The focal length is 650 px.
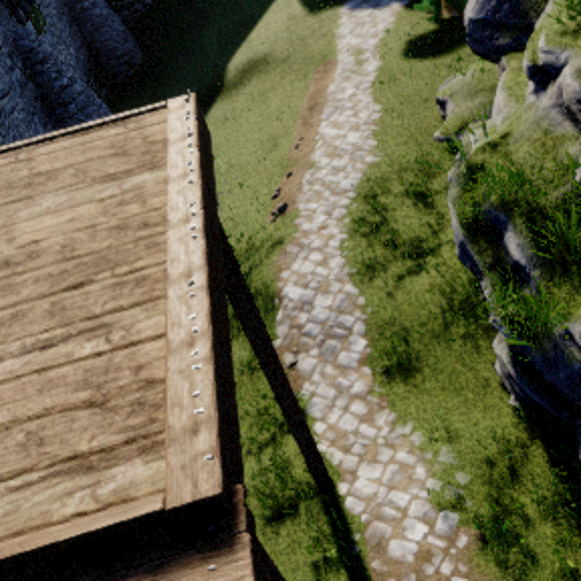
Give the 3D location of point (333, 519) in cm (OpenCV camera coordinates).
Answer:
(71, 346, 970)

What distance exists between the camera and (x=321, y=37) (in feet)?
77.7

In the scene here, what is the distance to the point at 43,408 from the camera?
442 cm

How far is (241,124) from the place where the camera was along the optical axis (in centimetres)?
2270

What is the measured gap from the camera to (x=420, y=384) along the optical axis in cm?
1096

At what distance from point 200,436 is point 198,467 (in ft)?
0.67

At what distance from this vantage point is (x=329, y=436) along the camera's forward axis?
10911 millimetres

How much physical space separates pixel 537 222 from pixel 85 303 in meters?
5.77

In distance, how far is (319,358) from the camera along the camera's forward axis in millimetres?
12267

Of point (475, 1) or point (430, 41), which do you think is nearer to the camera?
point (475, 1)

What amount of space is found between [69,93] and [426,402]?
17.1m

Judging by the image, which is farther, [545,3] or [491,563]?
[545,3]

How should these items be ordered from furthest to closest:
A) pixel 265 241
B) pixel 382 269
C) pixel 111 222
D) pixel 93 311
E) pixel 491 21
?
pixel 265 241 > pixel 382 269 > pixel 491 21 > pixel 111 222 > pixel 93 311

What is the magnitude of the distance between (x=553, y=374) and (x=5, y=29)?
782 inches

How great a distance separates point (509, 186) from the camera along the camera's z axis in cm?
872

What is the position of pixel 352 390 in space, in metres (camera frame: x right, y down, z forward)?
(1.17, 1.79, 11.46)

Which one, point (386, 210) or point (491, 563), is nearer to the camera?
point (491, 563)

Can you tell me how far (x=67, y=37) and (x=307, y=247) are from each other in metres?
17.9

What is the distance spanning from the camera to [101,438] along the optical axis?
4.08 m

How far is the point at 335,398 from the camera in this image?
37.6ft

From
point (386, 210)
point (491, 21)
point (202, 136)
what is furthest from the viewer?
point (386, 210)

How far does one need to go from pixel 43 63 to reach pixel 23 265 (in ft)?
59.9

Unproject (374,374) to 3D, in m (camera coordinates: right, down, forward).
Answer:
(1.58, 1.51, 11.51)
